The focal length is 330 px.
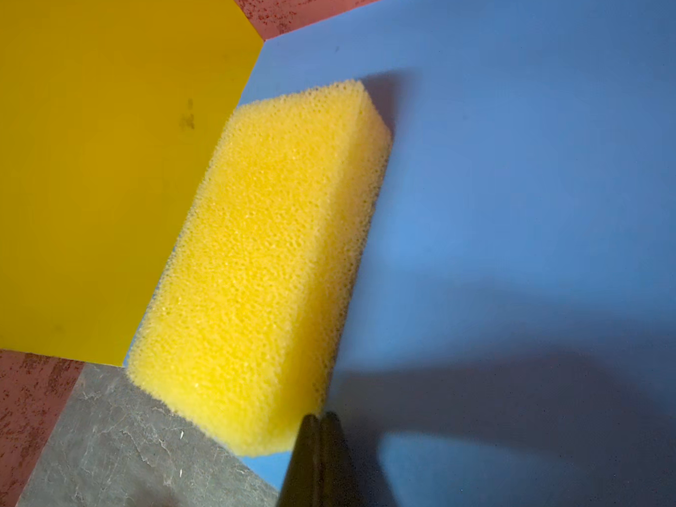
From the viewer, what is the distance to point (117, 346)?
6.31 inches

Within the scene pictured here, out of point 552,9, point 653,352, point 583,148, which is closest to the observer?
point 653,352

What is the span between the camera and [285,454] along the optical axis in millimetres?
106

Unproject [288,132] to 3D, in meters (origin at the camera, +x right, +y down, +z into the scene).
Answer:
(-0.019, -0.043, 0.125)

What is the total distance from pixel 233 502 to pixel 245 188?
255 millimetres

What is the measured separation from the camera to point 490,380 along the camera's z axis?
91 mm

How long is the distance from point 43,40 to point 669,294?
21.4 centimetres

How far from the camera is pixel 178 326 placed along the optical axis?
114mm

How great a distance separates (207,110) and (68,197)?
8.5 centimetres

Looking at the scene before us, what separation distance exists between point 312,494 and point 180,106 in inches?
6.95

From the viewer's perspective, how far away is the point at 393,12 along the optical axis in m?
0.162

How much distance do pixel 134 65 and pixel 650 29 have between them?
196 millimetres

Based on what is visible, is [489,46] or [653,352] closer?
[653,352]

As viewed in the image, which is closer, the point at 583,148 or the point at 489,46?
the point at 583,148

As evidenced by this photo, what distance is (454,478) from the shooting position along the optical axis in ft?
0.284

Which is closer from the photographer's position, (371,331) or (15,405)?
(371,331)

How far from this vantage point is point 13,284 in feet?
0.406

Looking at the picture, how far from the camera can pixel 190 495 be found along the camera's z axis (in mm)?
285

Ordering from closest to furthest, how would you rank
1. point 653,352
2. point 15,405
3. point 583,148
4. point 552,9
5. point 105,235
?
point 653,352
point 583,148
point 552,9
point 105,235
point 15,405

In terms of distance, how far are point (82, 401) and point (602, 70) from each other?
0.561 metres

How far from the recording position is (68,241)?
0.449 ft

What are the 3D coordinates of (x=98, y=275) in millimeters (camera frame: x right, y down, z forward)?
(-113, 10, 149)

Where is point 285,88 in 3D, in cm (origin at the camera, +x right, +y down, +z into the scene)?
(-3.0, -8.6, 18.2)
